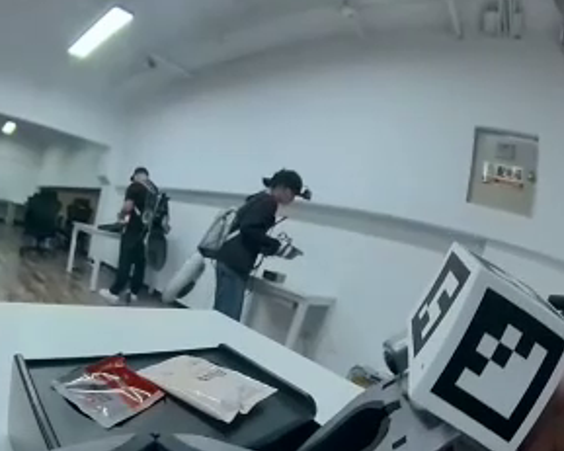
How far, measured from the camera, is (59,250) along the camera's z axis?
383.1 centimetres

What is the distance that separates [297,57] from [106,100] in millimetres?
3015

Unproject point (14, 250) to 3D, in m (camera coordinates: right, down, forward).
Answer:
(-3.859, 0.199, 3.167)

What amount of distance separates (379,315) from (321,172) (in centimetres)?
128.4

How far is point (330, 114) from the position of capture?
2.871m

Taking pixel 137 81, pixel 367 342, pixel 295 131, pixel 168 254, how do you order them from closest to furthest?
1. pixel 367 342
2. pixel 295 131
3. pixel 168 254
4. pixel 137 81

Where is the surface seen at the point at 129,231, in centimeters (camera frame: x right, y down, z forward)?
(-154.7, 1.5, 282.5)

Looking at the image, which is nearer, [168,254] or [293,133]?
[293,133]

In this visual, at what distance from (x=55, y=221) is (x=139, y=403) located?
16.039 feet

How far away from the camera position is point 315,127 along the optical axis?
9.590 ft

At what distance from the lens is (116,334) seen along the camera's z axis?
41.2 centimetres

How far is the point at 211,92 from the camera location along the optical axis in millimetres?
3610

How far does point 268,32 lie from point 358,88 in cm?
114.6

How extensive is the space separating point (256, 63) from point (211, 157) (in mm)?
1183

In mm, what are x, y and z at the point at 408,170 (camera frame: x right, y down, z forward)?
(996, -434, 2498)

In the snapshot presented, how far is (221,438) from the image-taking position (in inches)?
6.65

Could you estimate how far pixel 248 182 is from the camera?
315.6cm

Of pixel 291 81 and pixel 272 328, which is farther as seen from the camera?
pixel 291 81

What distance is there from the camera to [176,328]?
0.550m

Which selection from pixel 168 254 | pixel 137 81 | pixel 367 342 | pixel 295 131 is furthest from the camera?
pixel 137 81

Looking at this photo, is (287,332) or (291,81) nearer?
(287,332)

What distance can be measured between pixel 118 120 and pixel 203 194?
2391 millimetres

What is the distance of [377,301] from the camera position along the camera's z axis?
7.936 ft
